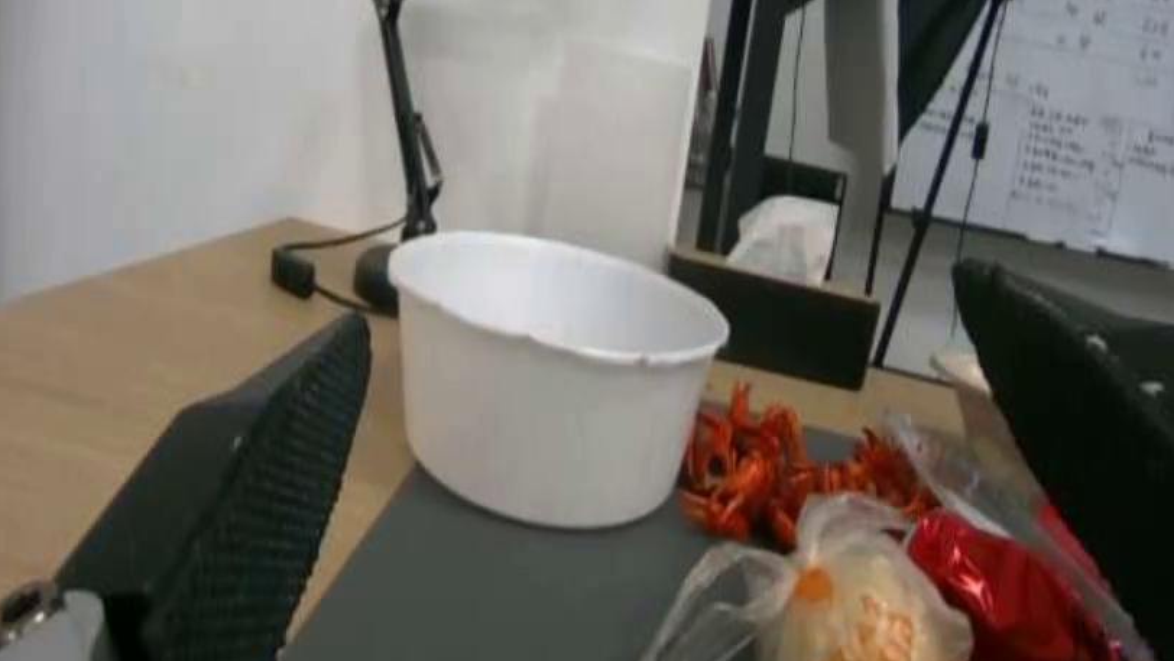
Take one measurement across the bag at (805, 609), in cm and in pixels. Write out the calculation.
True size ~ 12.4 cm
Edge pixels: (680, 590), (970, 634)
Size in the image = sqrt((970 - 680)**2 + (634 - 590)**2) = 293 px
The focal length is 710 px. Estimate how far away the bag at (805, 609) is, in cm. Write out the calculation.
Distance = focal length * true size / size in the image = 710 * 12.4 / 293 = 30.0 cm
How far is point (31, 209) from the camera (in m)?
0.929
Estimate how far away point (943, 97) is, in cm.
248.7
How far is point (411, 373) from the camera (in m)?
0.415
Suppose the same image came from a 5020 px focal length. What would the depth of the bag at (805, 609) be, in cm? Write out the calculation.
Distance = focal length * true size / size in the image = 5020 * 12.4 / 293 = 212.5 cm
